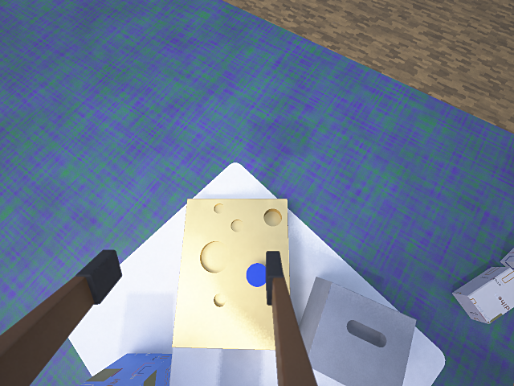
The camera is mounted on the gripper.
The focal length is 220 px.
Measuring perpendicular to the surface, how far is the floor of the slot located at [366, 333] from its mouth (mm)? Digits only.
10

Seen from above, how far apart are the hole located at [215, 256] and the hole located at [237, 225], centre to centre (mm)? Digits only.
39

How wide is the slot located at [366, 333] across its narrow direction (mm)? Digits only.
10

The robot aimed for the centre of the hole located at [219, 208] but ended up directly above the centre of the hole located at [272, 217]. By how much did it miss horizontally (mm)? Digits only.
60

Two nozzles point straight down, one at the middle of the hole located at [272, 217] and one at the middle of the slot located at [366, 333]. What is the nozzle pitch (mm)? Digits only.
122

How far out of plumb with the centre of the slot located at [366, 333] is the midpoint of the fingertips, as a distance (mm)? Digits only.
127

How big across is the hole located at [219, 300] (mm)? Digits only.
12

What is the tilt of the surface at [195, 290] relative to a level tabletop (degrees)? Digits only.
0

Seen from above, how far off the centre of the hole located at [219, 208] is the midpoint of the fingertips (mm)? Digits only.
59

